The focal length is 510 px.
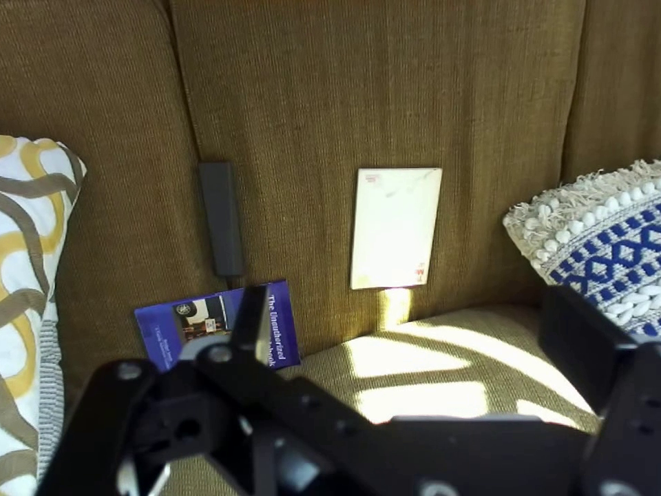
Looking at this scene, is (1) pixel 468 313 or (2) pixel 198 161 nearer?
(2) pixel 198 161

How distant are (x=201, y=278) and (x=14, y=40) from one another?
38.0 cm

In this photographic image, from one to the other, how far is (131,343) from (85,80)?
14.90 inches

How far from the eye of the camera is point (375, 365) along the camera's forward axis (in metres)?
0.75

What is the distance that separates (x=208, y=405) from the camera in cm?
11.2

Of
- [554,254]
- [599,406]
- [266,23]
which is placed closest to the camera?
[599,406]

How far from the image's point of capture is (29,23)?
23.41 inches

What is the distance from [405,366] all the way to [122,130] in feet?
1.67

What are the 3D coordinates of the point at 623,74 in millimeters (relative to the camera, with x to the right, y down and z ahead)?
(414, -246, 737)

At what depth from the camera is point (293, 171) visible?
2.273ft

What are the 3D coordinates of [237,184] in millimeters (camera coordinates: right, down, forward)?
(-129, -88, 692)

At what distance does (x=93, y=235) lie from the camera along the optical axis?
0.69 meters

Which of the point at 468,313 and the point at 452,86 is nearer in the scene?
the point at 452,86

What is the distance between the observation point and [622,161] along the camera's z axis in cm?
78.6

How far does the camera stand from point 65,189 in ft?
1.95

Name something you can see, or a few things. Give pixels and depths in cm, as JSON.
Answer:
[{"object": "remote", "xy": [221, 218], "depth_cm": 69.9}, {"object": "sofa", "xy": [387, 90], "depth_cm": 66.8}]

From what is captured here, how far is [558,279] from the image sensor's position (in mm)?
726

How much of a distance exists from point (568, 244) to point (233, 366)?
27.48 inches
